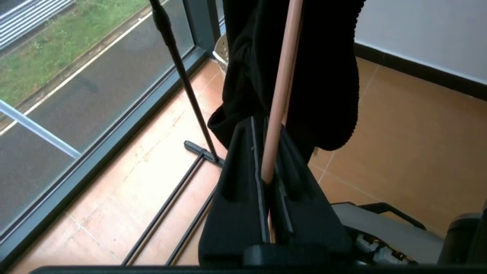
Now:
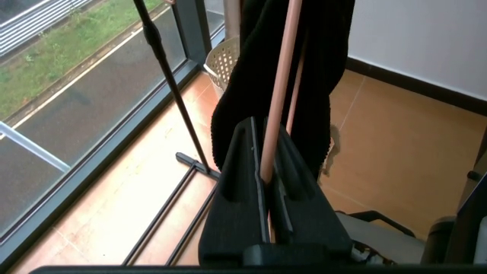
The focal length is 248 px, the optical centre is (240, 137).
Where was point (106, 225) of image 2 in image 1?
[116, 211]
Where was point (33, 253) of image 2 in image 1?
[47, 237]
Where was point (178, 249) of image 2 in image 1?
[186, 237]
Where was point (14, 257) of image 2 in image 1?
[30, 239]
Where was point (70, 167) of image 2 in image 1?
[80, 153]
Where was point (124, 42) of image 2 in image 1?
[131, 28]
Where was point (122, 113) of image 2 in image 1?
[130, 100]
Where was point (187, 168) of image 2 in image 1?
[195, 157]
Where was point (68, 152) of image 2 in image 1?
[79, 139]
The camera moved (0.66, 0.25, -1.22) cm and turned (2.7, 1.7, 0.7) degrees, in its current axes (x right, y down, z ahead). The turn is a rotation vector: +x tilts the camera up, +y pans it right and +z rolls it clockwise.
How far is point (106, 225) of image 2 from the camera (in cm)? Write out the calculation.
Match in image 1: (116, 211)
Lens distortion: small
Corrected for the turn = (116, 211) rotated by (-2.7, -1.7, -0.7) degrees = (106, 227)
Shift in y = 227 - 225 = 2 px, too small to triangulate
Estimated depth ≈ 117.0 cm
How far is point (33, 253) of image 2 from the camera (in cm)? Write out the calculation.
Match in image 1: (47, 237)
Lens distortion: small
Corrected for the turn = (47, 237) rotated by (-2.7, -1.7, -0.7) degrees = (32, 256)
Shift in y = 256 - 253 = 3 px, too small to triangulate
Estimated depth ≈ 112.3 cm
